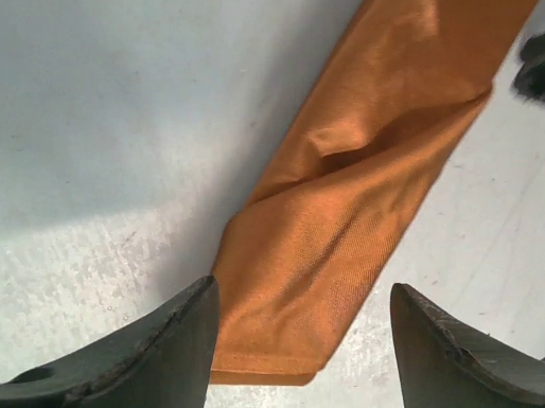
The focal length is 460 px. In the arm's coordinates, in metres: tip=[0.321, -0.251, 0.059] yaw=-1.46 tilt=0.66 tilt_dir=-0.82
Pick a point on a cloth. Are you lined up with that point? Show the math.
Cloth: at (402, 88)
Going straight down, the gripper lands at: (254, 247)
Offset right in the image ≈ 0.072 m
Offset up in the image ≈ 0.051 m
Image right, in the arm's axes = (cos(yaw), sin(yaw)) = (cos(-1.46), sin(-1.46)) = (0.111, -0.994)
Image up, in the arm's axes = (-sin(yaw), cos(yaw)) = (0.994, 0.111)
Move = offset right × image right + offset up × image up = 0.072 × (0.111, -0.994) + 0.051 × (0.994, 0.111) = (0.059, -0.066) m
Goal = tip + move = (0.321, -0.251) + (0.059, -0.066) = (0.380, -0.317) m
Length of the move = √(0.059² + (-0.066)²) = 0.089 m
Lined up (within 0.02 m)? 0.089 ≥ 0.02, so no
